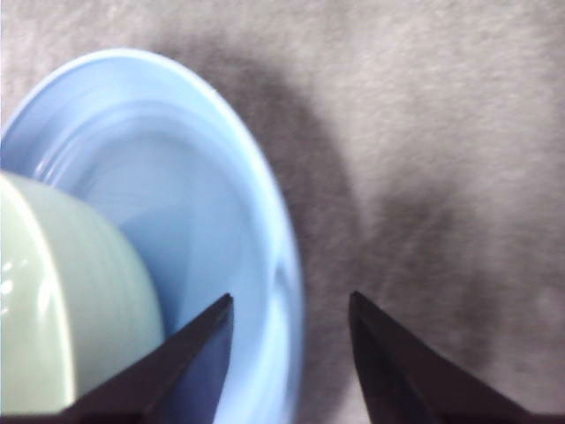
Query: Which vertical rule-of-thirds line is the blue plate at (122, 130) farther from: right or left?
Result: Right.
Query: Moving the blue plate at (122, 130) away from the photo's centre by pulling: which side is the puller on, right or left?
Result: Left.
